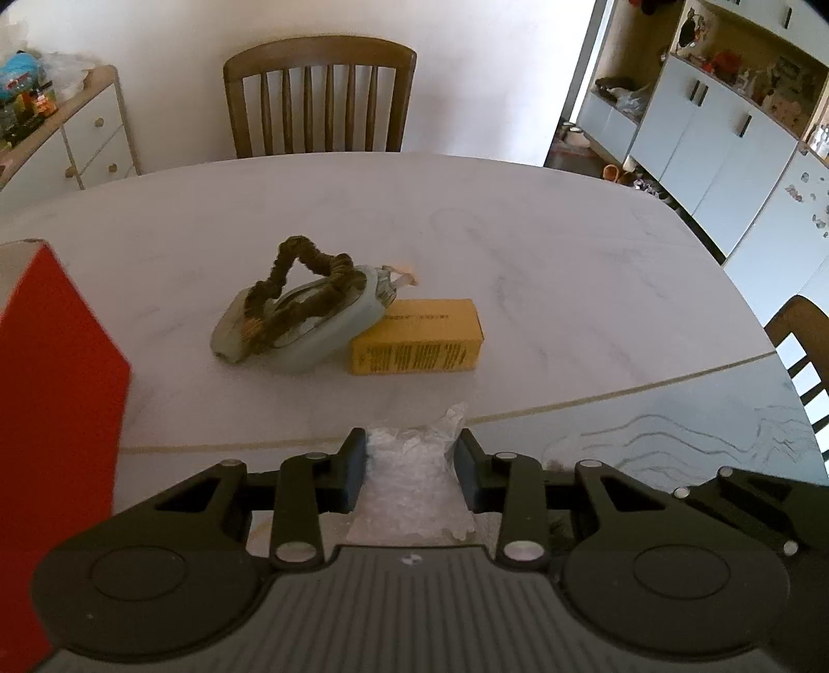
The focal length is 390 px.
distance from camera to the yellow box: 20 cm.
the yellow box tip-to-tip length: 7 cm.
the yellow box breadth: 4 cm.
